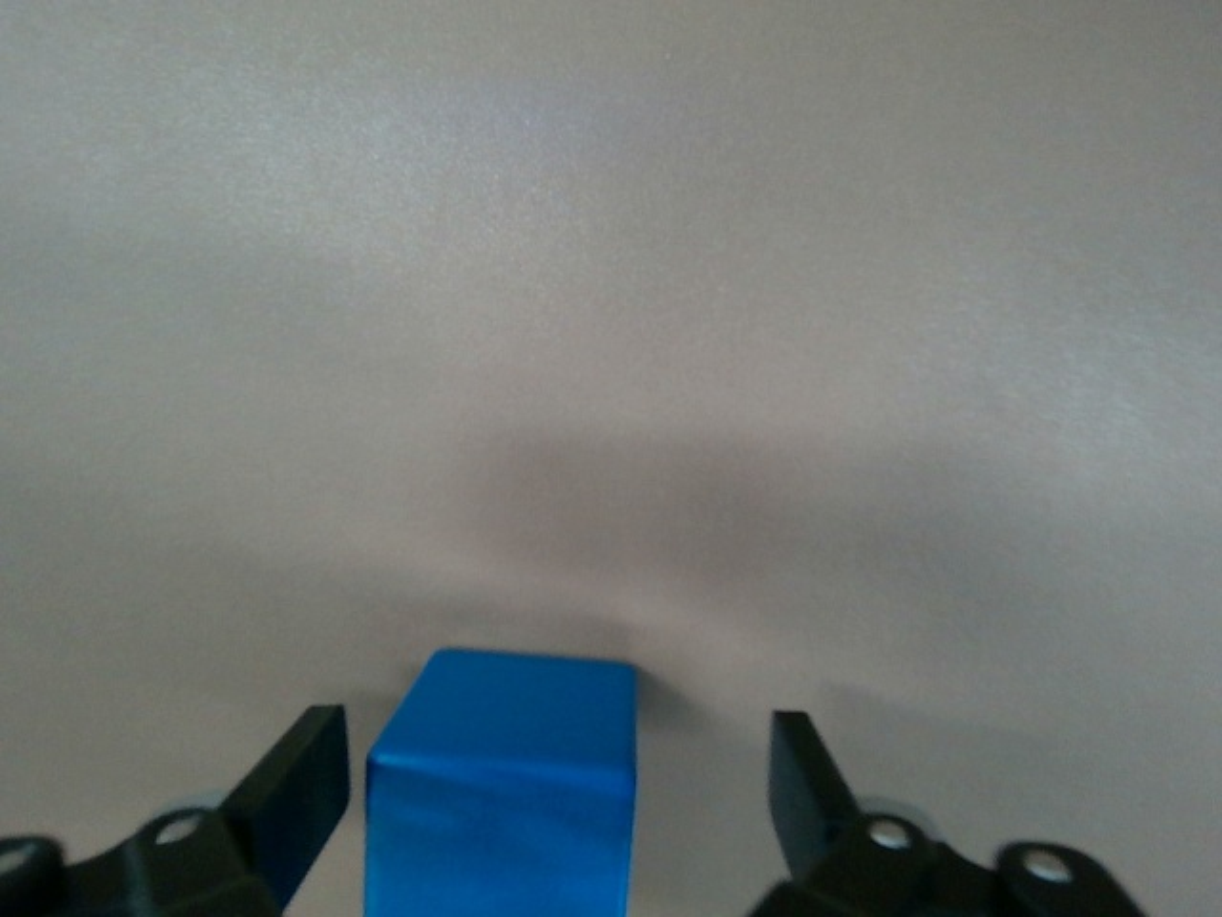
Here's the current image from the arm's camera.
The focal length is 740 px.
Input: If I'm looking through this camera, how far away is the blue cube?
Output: 132 mm.
